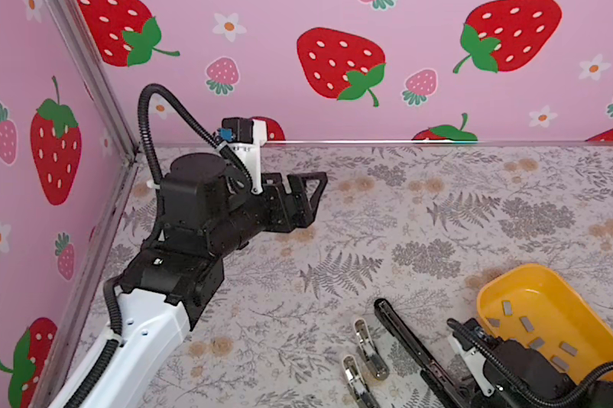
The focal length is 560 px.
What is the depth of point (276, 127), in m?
1.240
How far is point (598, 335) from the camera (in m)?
0.900
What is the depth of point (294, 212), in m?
0.689
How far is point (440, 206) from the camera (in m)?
1.134
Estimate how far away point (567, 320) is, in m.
0.958
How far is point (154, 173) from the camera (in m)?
0.556
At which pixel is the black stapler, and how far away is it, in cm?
(434, 375), 88.2 cm
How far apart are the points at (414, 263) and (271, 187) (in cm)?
45.7
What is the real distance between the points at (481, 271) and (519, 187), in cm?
22.9
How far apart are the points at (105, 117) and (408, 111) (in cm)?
64.1
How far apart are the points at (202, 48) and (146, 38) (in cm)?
10.4
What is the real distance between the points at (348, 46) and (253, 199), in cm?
52.8
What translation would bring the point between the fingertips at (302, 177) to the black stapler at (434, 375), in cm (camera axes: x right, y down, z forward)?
19.6, 30.9, 11.3
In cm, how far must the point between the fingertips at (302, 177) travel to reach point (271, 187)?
11.2
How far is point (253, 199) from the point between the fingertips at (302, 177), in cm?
11.5
